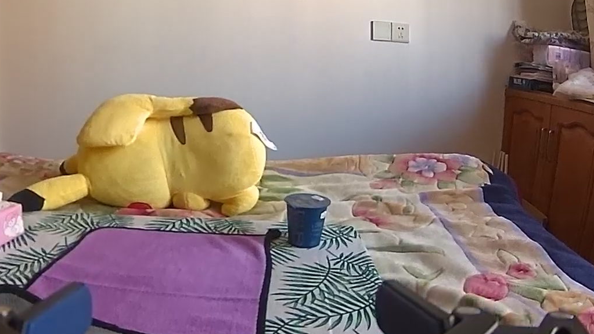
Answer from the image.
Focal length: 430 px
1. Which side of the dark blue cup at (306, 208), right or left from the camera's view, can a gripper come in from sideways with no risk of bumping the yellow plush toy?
Right
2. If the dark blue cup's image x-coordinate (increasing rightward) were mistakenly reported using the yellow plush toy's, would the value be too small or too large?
Too small
